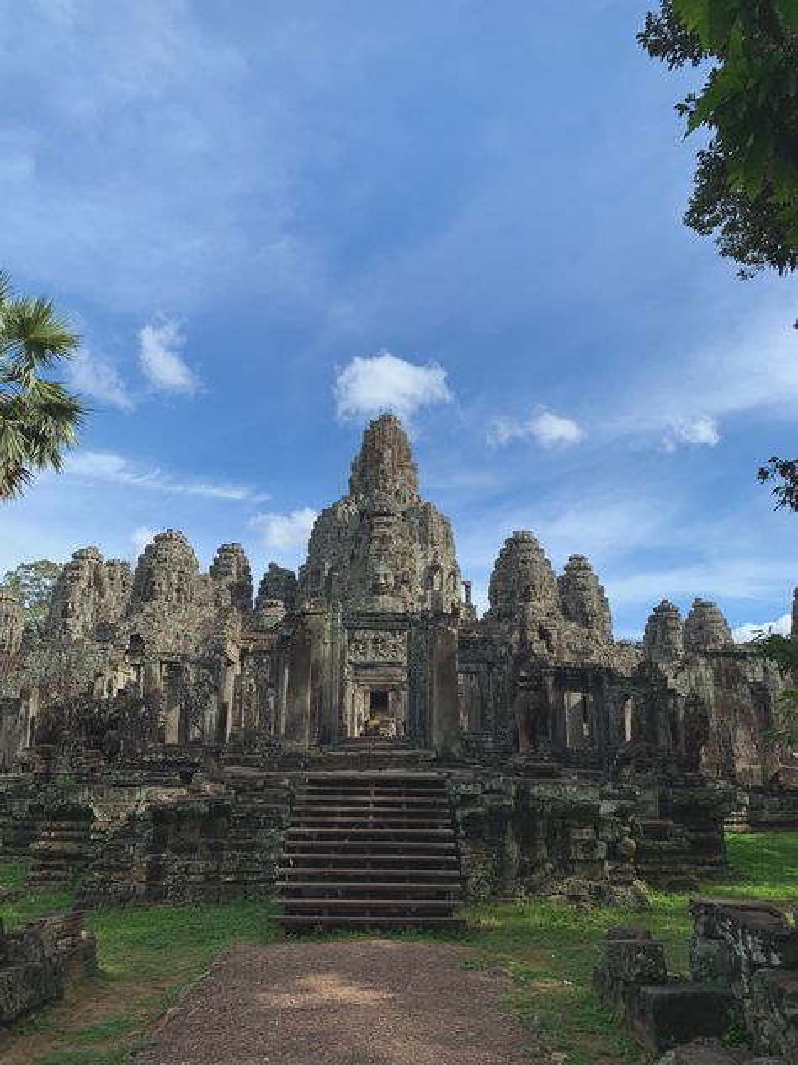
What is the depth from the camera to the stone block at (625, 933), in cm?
617.4
